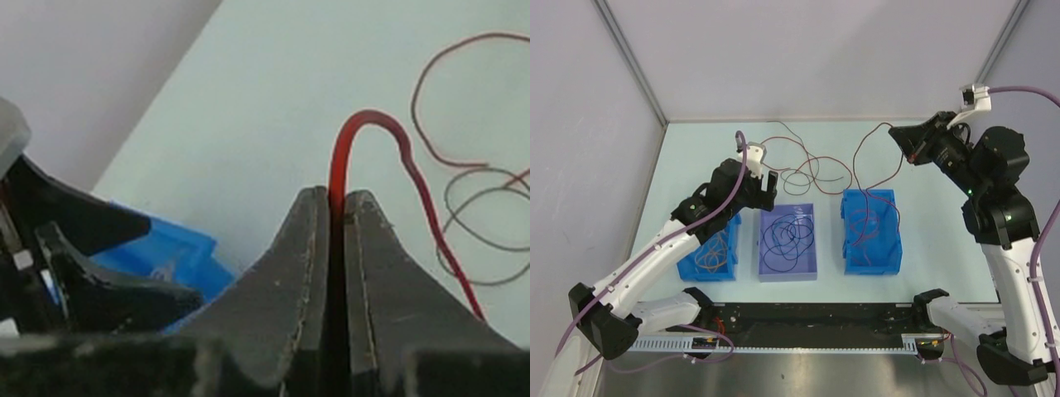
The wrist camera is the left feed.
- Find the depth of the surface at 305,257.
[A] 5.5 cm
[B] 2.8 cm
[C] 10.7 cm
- C
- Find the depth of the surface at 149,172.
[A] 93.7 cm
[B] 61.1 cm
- A
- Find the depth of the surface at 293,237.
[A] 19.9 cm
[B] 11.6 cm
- B
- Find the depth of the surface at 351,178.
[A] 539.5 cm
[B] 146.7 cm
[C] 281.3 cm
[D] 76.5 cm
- D
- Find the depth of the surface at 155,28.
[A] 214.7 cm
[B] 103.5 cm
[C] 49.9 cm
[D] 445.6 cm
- B
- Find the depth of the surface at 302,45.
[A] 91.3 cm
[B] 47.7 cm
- A
